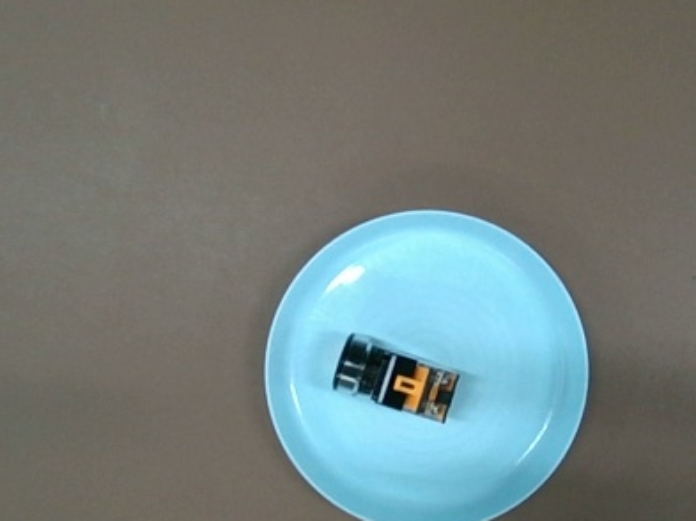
Question: Check whether the distance from the camera to point <558, 273> exceeds 64 cm.
Answer: nope

Question: Distance from point <188, 128> to point <117, 179>?
Answer: Approximately 5.2 cm.

Question: Determine whether point <535, 73> is located at a distance greater than 20 cm from the camera.
Answer: yep

Question: How far away does point <555, 438> sit from the point where this was shot?
Answer: Point <555, 438> sits about 38.4 cm away.

Question: What's the camera's distance to point <117, 179>?
Answer: I'd say 42.5 cm.

Question: Determine the distance from point <434, 241> to point <565, 195>.
Answer: The distance is about 8.4 cm.

Question: Quick one: depth of point <565, 195>?
Answer: Depth: 40.5 cm.

Question: How much distance separates the camera from point <434, 241>?
Answer: Roughly 40.1 cm from the viewpoint.

